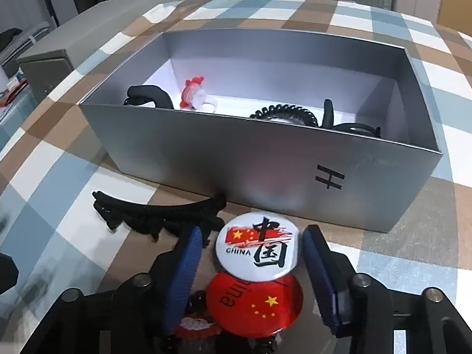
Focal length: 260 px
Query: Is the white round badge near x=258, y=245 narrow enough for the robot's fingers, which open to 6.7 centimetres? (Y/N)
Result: Y
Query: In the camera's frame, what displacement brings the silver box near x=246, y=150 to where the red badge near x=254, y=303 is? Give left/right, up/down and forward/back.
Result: Right: 0.3 centimetres, down: 6.3 centimetres and back: 1.4 centimetres
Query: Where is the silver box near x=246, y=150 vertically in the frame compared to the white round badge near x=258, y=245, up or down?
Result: Up
